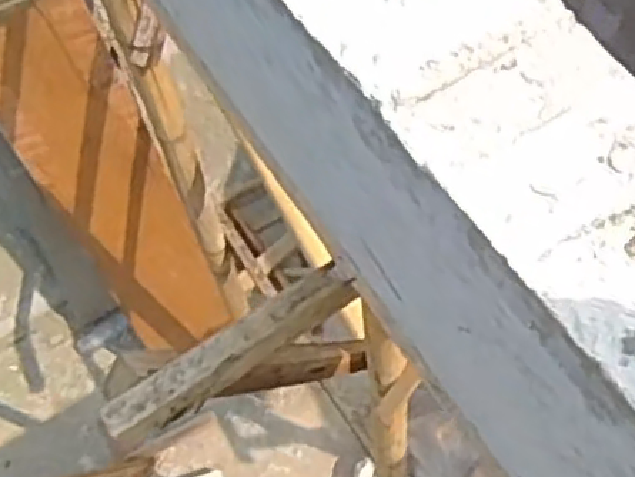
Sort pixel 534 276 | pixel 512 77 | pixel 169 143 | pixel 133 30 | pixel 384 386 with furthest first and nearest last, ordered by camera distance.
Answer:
pixel 169 143
pixel 133 30
pixel 384 386
pixel 512 77
pixel 534 276

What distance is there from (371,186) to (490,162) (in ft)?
0.47

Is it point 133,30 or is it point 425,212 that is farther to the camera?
point 133,30

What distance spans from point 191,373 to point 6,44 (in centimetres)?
209.5

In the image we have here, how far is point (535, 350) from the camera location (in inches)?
21.73

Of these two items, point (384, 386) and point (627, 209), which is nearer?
point (627, 209)

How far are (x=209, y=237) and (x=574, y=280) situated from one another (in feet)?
7.80

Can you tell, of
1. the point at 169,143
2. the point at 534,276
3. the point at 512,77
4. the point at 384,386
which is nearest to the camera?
the point at 534,276

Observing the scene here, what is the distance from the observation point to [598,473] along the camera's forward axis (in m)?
0.57

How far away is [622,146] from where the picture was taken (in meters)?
0.54

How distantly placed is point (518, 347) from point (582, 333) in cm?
9.3

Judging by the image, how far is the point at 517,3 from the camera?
585 millimetres

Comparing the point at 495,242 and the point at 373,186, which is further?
the point at 373,186

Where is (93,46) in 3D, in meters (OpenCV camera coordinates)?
(-0.700, -0.601, 2.854)

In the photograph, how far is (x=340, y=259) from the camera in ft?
3.12

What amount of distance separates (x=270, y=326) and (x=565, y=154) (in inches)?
19.02

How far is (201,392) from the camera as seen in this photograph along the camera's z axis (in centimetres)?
95.6

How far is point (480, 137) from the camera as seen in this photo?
1.806 feet

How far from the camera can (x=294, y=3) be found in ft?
1.99

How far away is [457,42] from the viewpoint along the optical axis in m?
0.58

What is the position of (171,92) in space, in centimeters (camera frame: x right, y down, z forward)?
(-32.8, -33.0, 205.3)

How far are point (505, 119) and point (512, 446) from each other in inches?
11.93

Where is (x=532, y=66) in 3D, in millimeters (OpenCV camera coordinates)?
(137, -109, 569)
